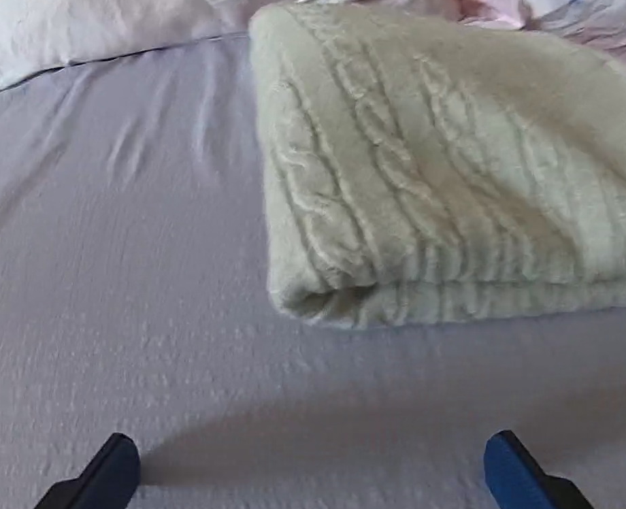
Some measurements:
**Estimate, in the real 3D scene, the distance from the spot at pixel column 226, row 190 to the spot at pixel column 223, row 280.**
47 mm

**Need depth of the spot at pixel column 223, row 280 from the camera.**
137 mm

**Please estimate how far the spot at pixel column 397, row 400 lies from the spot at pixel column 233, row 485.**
50 mm

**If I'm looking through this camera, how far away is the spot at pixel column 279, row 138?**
124 mm

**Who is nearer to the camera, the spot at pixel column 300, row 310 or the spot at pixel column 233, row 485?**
the spot at pixel column 233, row 485

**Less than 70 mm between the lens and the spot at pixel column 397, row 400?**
no

